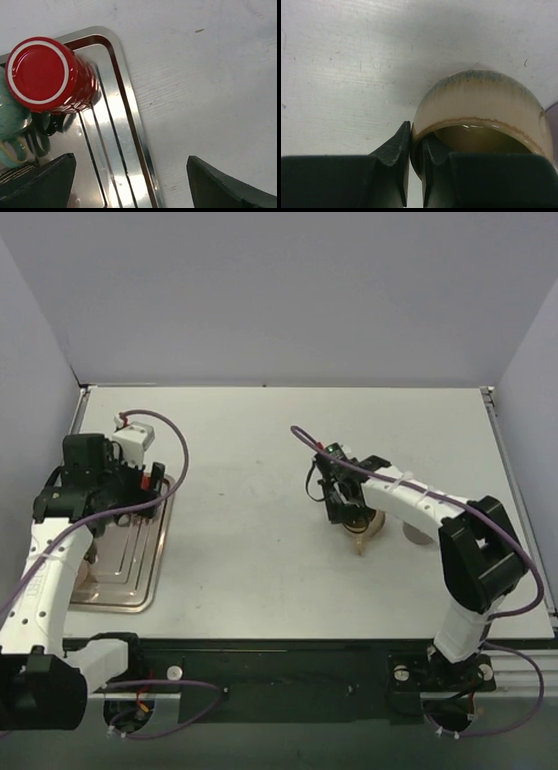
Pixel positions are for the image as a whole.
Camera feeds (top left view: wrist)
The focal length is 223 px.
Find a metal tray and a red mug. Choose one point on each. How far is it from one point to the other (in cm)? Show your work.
Metal tray: pixel (138, 165), depth ≈ 33.2 cm
Red mug: pixel (47, 72), depth ≈ 24.3 cm
Gap in the image plane ≈ 15.3 cm
Depth gap = 33.2 - 24.3 = 8.9 cm
Total distance = sqrt(gap in the image plane^2 + depth gap^2) = sqrt(15.3^2 + 8.9^2) = 17.7 cm
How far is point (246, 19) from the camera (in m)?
0.31
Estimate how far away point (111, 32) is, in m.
0.31
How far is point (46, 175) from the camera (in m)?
0.11
